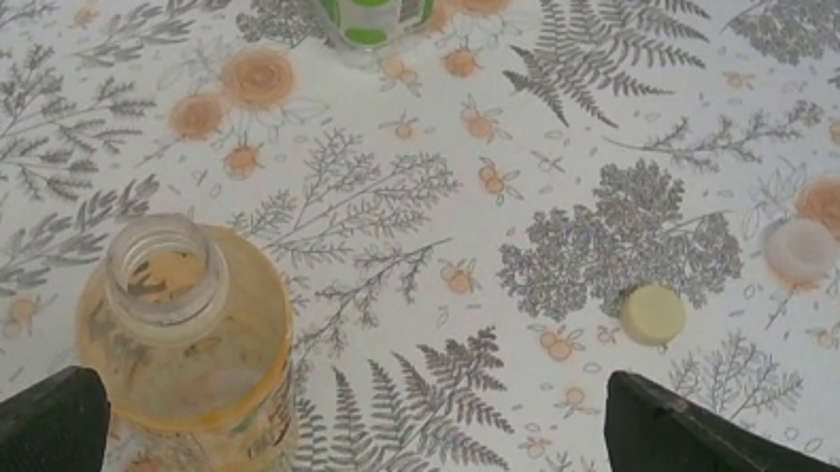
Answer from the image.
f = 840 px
Is a small rightward camera yaw a good way to centre the amber-yellow bottle seen at (x=186, y=309)?
=> no
After releasing the yellowish cap seen at (x=653, y=315), which way in the camera image should the wrist move to get to the amber-yellow bottle seen at (x=186, y=309), left or right?
=> left
If the camera pans right, does the yellowish cap seen at (x=653, y=315) leave the frame later or earlier than whatever is at the centre right now?
=> later
